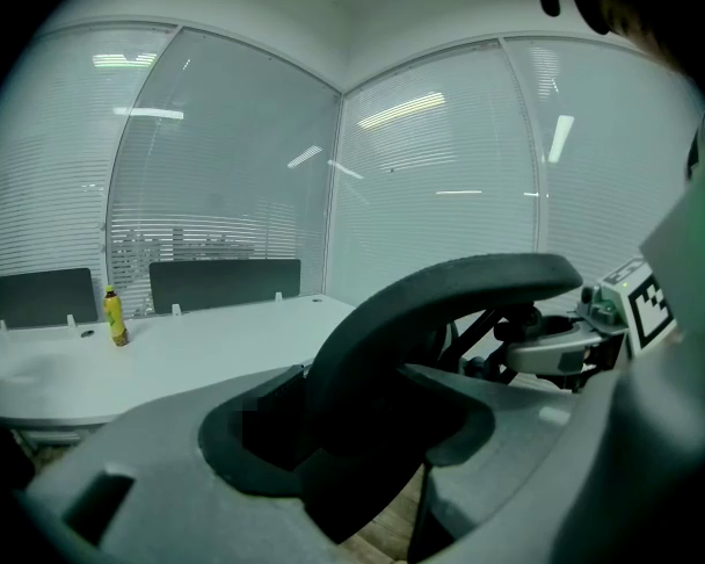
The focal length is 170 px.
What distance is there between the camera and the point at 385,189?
2.989 feet

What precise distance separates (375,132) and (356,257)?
82.3cm

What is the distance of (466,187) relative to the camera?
0.639 metres

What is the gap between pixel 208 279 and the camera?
720mm

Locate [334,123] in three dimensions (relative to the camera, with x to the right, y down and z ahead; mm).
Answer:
(-139, -1237, 1083)

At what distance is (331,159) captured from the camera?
3.752ft

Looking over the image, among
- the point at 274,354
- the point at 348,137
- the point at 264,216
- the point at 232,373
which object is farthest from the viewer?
the point at 348,137

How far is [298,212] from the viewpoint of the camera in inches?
41.63

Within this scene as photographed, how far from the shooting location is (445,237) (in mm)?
729

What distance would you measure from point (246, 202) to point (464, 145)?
113.4cm

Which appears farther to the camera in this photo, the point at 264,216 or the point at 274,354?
the point at 264,216

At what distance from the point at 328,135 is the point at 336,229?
744 mm

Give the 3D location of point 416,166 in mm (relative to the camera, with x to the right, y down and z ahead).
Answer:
(332, -596, 777)

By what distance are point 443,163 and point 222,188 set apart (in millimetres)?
1104

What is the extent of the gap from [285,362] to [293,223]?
2.785ft

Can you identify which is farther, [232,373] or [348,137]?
[348,137]

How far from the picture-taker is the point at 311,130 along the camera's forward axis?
3.193ft

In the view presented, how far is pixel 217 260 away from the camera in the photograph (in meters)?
0.743

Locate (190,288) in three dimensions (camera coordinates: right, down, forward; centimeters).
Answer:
(-77.6, 3.2, 66.3)

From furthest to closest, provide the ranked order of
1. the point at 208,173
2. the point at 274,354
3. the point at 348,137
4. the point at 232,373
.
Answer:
the point at 348,137 > the point at 208,173 > the point at 274,354 > the point at 232,373

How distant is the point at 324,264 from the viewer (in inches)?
50.25

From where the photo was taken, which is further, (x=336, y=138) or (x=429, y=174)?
(x=336, y=138)

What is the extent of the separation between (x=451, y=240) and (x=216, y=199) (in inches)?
45.36
